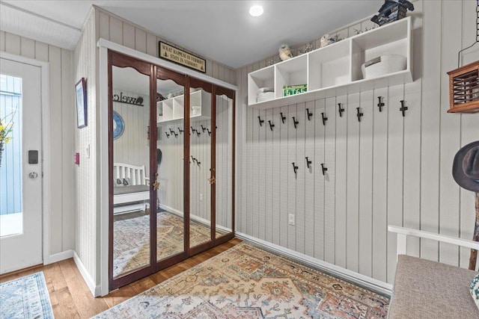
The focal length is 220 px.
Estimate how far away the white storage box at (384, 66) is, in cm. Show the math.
Opposite edges: (361, 71), (406, 59)
Actual span ≈ 33.5 cm
Apparent span = √((406 − 361)² + (71 − 59)²) = 47 px
Depth = focal length × actual span / apparent span = 220 × 33.5 / 47 = 156.8 cm
